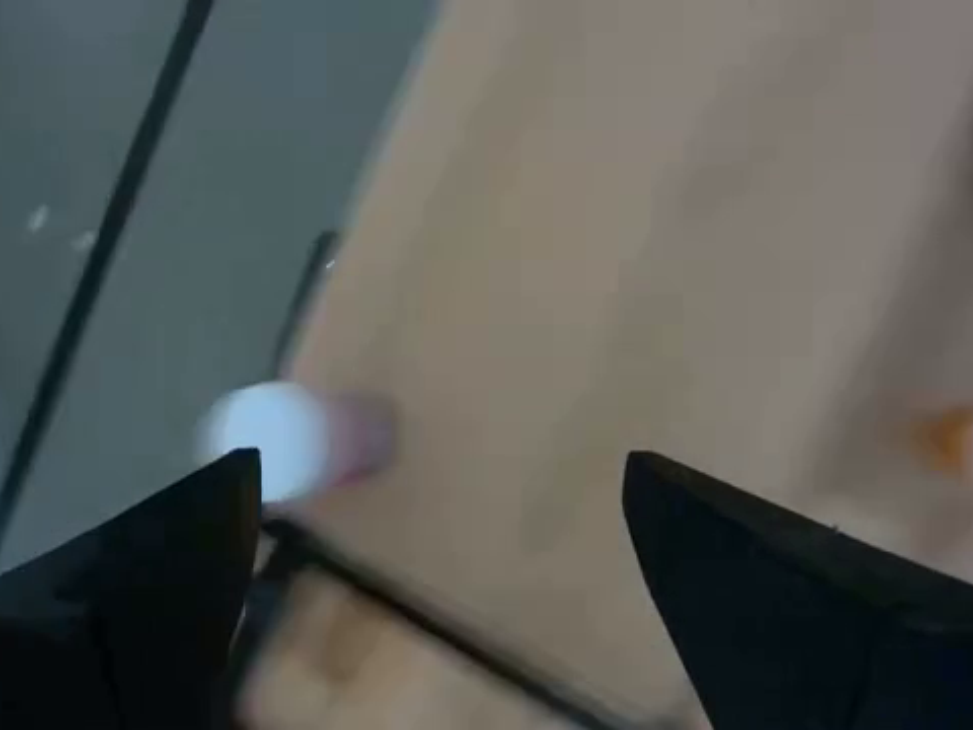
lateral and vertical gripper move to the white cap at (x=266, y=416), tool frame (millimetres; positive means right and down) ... -50, 27
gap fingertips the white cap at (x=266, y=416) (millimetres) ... 105
